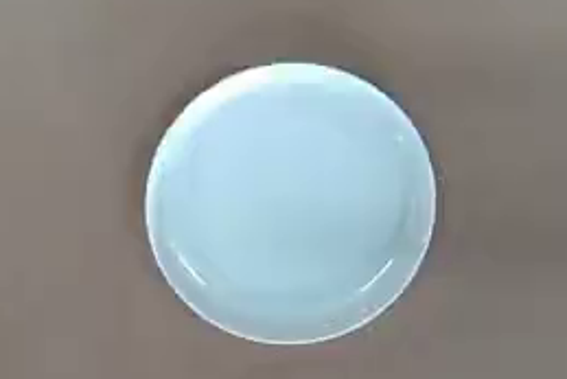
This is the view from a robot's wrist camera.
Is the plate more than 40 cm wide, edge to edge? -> nope
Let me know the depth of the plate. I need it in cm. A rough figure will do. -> Depth: 56 cm.
